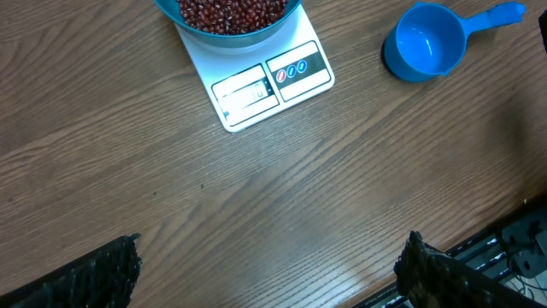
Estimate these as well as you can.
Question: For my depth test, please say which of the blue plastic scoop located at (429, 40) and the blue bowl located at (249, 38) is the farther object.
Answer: The blue plastic scoop

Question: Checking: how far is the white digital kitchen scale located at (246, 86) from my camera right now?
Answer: ~33.8 cm

